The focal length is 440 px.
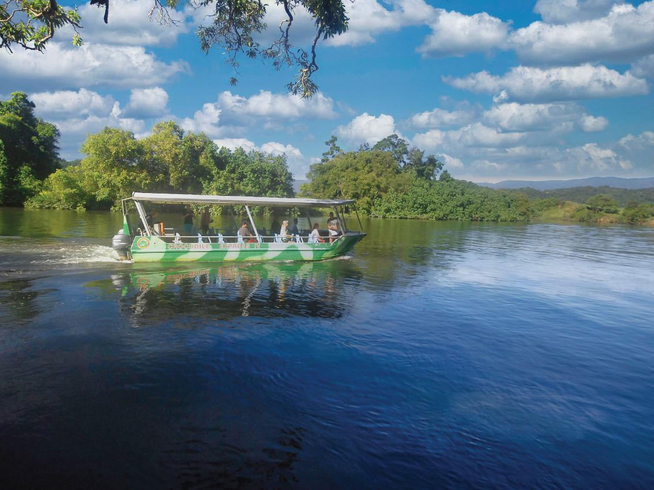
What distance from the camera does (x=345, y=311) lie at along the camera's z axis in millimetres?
13806

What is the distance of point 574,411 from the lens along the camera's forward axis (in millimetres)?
8237

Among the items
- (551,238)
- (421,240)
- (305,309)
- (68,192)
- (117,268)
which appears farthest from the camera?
(68,192)

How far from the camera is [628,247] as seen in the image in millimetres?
38619

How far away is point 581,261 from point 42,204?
199 feet

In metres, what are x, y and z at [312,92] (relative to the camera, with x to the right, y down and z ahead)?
(-0.39, -3.93, 11.40)

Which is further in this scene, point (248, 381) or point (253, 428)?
point (248, 381)

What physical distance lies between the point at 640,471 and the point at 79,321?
11.9m

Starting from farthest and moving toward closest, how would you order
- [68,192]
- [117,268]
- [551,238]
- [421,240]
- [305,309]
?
[68,192], [551,238], [421,240], [117,268], [305,309]

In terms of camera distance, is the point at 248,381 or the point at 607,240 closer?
the point at 248,381

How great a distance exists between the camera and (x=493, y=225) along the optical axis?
66.8 metres

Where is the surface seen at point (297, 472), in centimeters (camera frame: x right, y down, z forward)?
(-39, 305, 594)

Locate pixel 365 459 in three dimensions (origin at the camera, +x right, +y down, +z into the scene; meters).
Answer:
(0.55, 3.06, 6.34)

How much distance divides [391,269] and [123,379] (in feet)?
51.3

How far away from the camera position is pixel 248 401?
7715mm

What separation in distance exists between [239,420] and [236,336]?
3.95 metres

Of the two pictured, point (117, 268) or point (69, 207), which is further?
point (69, 207)

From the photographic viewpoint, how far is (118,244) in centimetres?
1918

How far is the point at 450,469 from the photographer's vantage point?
248 inches

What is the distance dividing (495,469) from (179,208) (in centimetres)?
5418

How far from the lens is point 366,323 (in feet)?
41.6

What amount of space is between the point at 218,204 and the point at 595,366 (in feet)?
49.7

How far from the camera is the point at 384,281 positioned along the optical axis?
18990 millimetres
